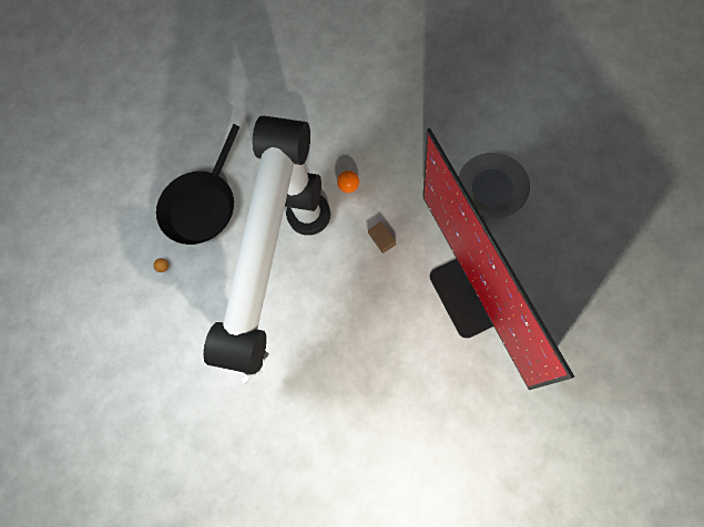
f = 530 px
Please tell me the depth of the monitor seen at (485, 278) as seen from the camera.
around 124 cm
Which one is closer up, the spot at pixel (486, 349) or the pan seen at (197, 203)?
the spot at pixel (486, 349)
How far is the box seen at (381, 237) from where the picture was taken?
around 152 cm
please estimate depth for the spot at pixel (304, 506)
around 137 cm
Depth reading at the plate seen at (496, 184)?
around 157 cm
